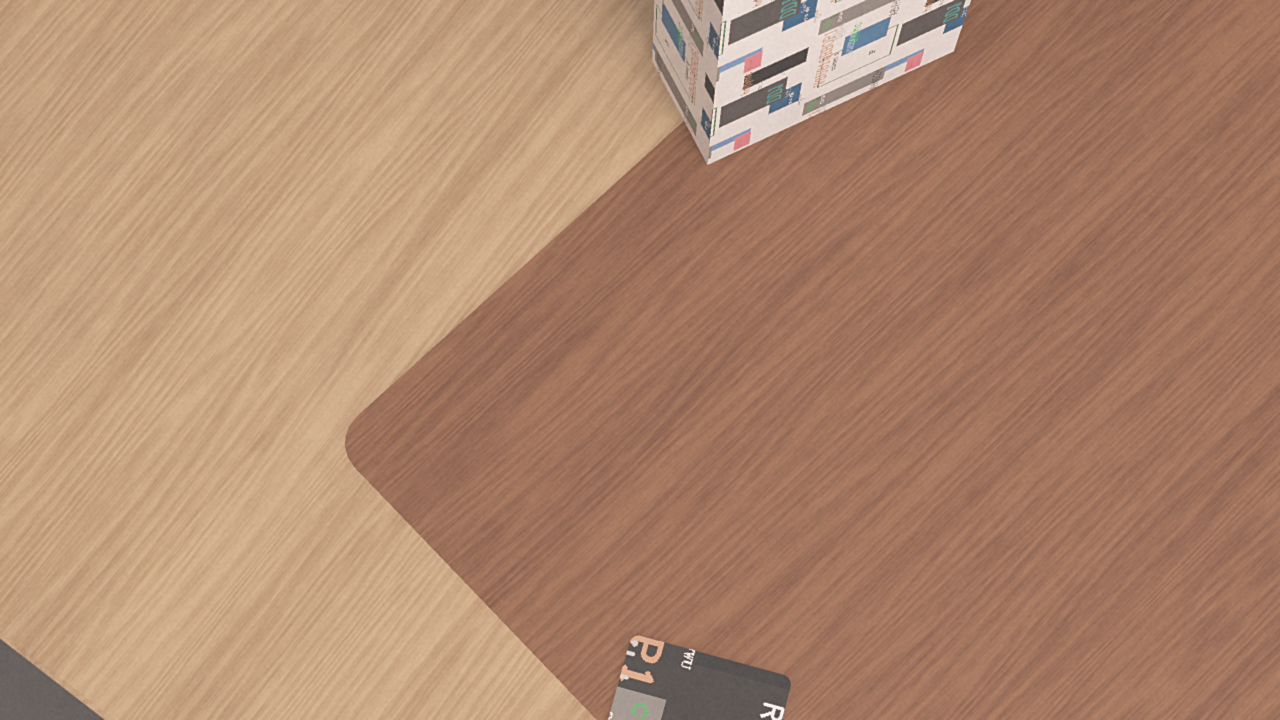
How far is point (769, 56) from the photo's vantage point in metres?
0.73

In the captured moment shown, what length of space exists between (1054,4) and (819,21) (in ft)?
0.43

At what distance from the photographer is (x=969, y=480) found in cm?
77.1

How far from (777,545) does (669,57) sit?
0.17 metres

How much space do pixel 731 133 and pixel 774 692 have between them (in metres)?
0.19

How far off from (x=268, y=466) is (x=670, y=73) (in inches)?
7.46

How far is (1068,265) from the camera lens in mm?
792

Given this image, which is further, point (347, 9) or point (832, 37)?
point (347, 9)

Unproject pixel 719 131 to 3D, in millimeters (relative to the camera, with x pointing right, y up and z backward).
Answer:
(27, 76, -775)

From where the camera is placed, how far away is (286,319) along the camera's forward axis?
78.5 centimetres

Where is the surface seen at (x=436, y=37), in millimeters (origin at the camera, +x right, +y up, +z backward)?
(-71, 113, -814)

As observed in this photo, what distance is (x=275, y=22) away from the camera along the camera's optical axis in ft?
2.67

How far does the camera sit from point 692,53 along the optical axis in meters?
0.74

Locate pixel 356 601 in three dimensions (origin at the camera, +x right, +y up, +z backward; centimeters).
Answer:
(-9.3, -7.9, -75.8)

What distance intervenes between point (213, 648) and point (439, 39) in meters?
0.23

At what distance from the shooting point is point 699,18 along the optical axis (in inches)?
28.10

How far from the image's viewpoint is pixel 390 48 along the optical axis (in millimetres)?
813

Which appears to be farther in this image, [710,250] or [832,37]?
[710,250]

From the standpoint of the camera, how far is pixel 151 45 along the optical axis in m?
0.81

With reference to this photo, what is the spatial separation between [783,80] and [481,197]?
0.11 meters
